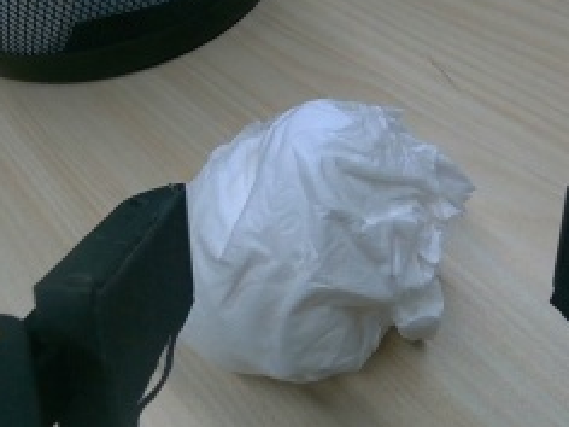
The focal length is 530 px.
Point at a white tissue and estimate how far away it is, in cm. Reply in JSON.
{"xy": [326, 199], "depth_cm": 12.5}
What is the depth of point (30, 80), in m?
0.243
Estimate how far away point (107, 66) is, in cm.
23.9
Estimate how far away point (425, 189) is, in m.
0.148
